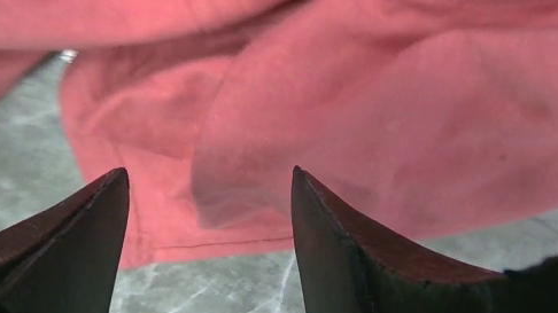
Gripper needs to go left or right to reach the cloth at (358,18)? Right
How far forward of the tool tip is the cloth at (358,18), along the tool axis in cm? 5.5 centimetres
